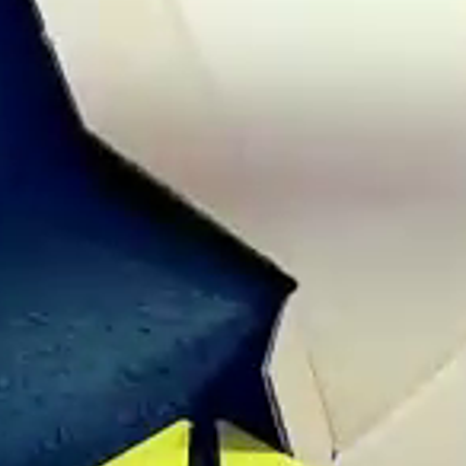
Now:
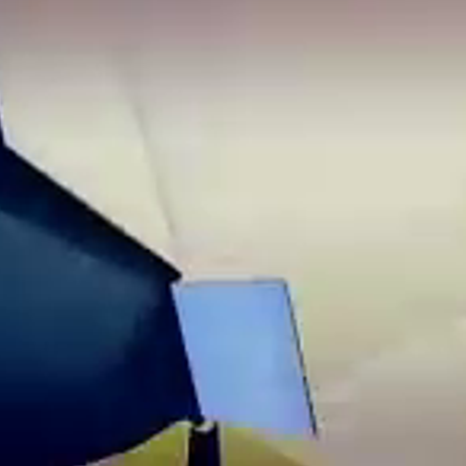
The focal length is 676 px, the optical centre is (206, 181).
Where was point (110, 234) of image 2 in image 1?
[202, 244]
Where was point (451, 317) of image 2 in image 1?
out of view
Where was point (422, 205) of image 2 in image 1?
out of view
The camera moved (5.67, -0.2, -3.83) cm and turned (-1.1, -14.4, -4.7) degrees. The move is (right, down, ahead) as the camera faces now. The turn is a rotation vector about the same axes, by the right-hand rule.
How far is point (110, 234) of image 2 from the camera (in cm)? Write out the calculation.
Match in image 1: (202, 244)
Lens distortion: small
With the camera's turn undone = (202, 244) rotated by (1.1, 14.4, 4.7) degrees = (370, 239)
Shift in x = 370 - 110 = 260 px
Pixels from centre = 370 - 206 = 164 px
Depth = (focal length · move right - pixels from centre · move ahead) / shift = (676 · 5.67 - 164 · (-3.83)) / 260 = (3832.92 - (-628.12)) / 260 = 4461.04 / 260 = 17.2 cm
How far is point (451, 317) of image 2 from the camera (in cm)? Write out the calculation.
Match in image 1: out of view, so can't triangulate
Estimated depth ≈ 20.1 cm
